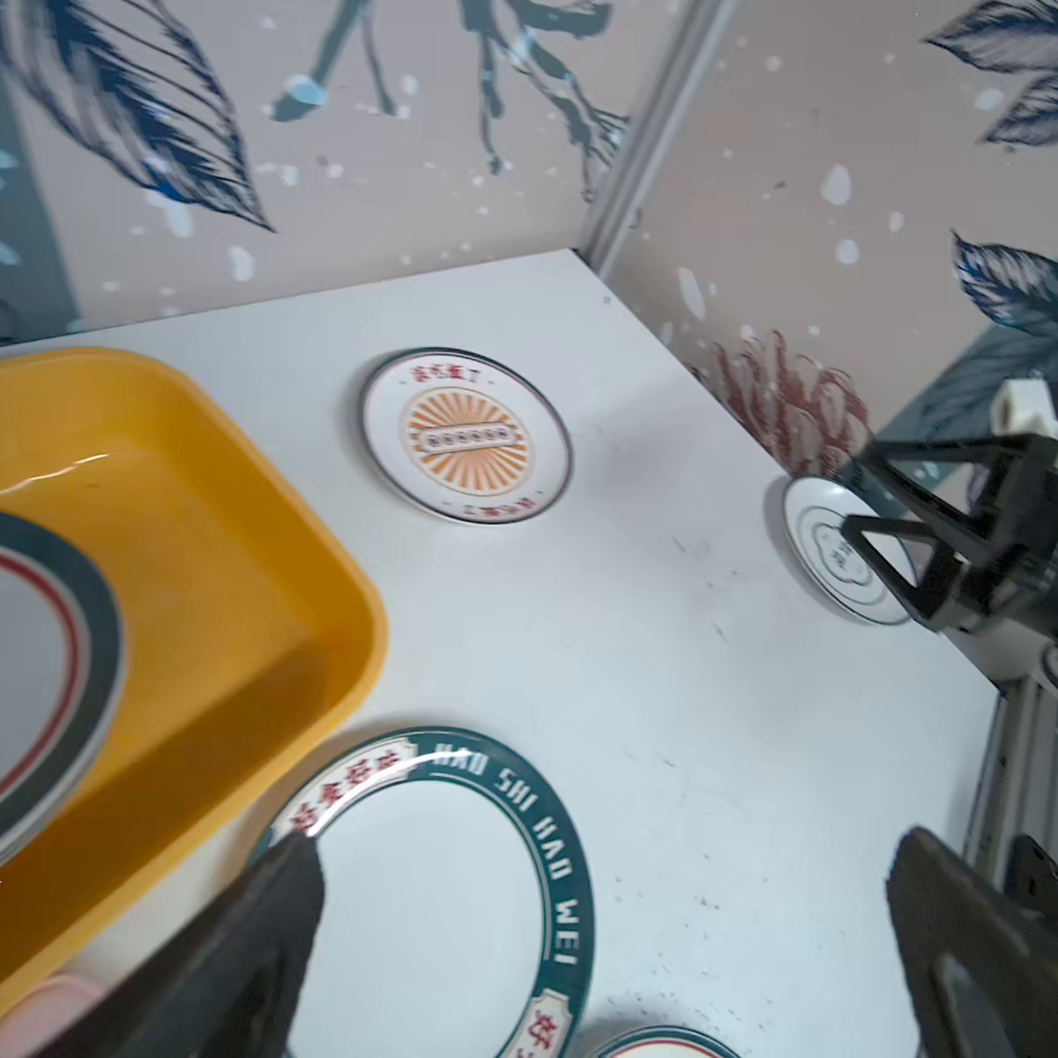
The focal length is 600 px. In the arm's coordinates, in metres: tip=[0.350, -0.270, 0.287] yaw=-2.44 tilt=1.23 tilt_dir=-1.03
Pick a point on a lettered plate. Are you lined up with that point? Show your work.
Lettered plate: at (458, 923)
Where the gripper would land, going straight down: (364, 1010)
Gap right in the image ≈ 0.039 m
Gap up in the image ≈ 0.034 m
Image right, in the arm's axes = (cos(yaw), sin(yaw)) = (cos(-2.44), sin(-2.44)) = (-0.764, -0.645)
Image up, in the arm's axes = (-sin(yaw), cos(yaw)) = (0.645, -0.764)
Move = gap right · image right + gap up · image up = 0.039 · (-0.764, -0.645) + 0.034 · (0.645, -0.764) = (-0.008, -0.051) m
Goal = tip + move = (0.350, -0.270) + (-0.008, -0.051) = (0.342, -0.321) m
Length of the move = √((-0.008)² + (-0.051)²) = 0.052 m
Lined up (within 0.02 m)? 0.052 ≥ 0.02, so no
